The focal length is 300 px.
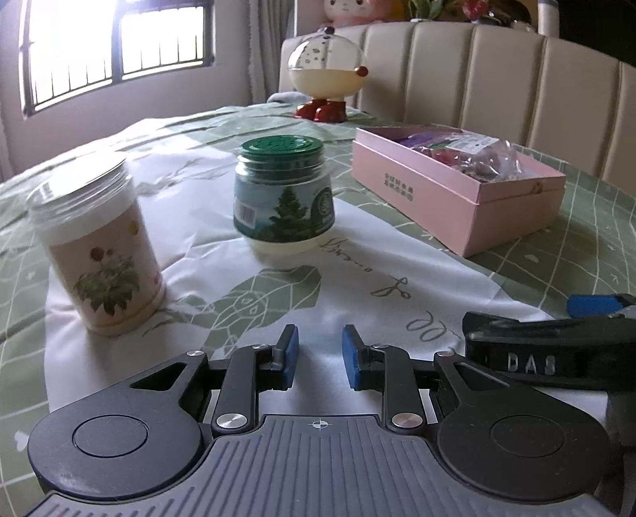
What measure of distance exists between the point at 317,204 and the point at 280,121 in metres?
0.580

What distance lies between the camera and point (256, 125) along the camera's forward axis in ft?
2.185

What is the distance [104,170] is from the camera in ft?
0.413

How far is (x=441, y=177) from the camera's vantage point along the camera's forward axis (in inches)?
9.10

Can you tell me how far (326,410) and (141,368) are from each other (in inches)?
4.14

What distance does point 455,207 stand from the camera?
8.76 inches

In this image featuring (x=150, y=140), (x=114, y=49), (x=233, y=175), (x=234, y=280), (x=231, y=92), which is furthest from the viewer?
(x=231, y=92)

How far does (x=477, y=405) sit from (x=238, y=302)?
155 mm

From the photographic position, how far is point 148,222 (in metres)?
0.272

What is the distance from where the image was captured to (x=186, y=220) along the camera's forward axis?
0.888 feet

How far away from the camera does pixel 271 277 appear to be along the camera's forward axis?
0.206 meters

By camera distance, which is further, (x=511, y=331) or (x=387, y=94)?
(x=387, y=94)

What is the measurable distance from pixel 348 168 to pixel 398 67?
562 mm

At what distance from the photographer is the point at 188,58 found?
152.8cm

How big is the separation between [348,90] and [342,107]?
0.061 m

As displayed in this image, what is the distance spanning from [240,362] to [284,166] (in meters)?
0.144

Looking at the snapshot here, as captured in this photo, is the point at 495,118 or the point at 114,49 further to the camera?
the point at 114,49

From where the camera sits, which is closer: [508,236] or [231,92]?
[508,236]

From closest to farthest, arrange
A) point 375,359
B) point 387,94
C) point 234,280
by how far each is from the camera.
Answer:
point 375,359, point 234,280, point 387,94

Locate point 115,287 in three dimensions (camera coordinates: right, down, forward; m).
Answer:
(-0.122, 0.014, 0.148)

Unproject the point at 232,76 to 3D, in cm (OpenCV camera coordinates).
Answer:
(-61.1, -131.6, 172.5)

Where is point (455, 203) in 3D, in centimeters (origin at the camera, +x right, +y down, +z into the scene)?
(11.1, -5.0, 22.3)

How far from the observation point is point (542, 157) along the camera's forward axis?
0.480 meters
